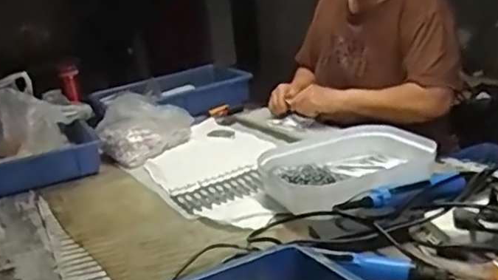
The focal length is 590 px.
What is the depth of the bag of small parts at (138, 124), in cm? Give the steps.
Edge pixels: (95, 128), (191, 128)
Actual size ≈ 23.0 cm
Size in pixels = 191 - 95 = 96 px
Depth = focal length · actual size / size in pixels = 590 · 23.0 / 96 = 141.4 cm
